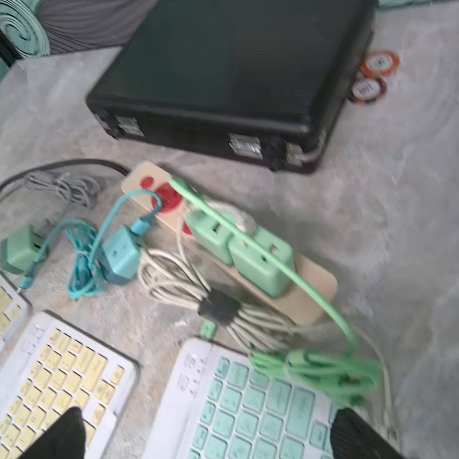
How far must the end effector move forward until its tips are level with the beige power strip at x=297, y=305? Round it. Roughly 12 cm
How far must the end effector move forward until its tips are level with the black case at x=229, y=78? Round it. Roughly 29 cm
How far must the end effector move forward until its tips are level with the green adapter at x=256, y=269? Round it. Roughly 11 cm
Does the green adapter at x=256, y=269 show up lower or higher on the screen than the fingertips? Higher
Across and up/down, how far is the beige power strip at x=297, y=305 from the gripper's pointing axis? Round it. 7 cm to the right / 4 cm down
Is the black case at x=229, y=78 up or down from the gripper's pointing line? Up
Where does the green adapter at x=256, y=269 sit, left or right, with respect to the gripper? Right
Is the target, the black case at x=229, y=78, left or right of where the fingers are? Right
